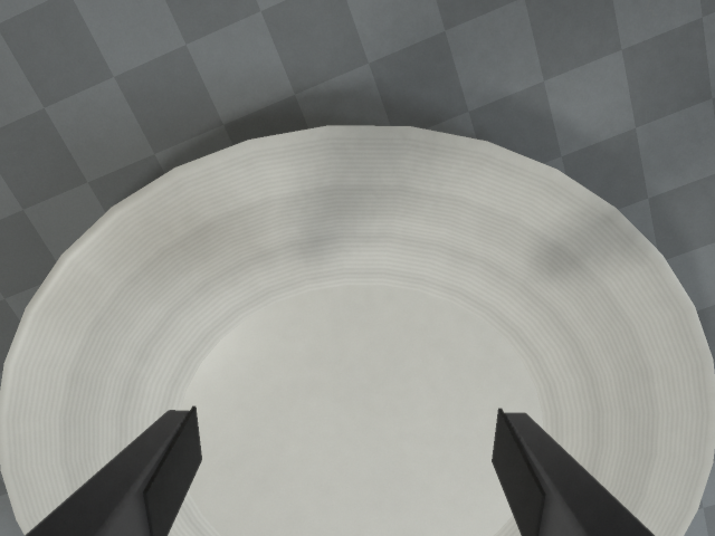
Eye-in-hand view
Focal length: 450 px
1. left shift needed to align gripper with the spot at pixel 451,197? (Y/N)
N
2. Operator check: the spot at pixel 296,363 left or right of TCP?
left
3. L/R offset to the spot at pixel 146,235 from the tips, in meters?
left: 0.061
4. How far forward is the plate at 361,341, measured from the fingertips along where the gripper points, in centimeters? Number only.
6.0
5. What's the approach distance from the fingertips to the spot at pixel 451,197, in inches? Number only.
1.8
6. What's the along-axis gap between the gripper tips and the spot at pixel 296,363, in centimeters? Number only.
6.0
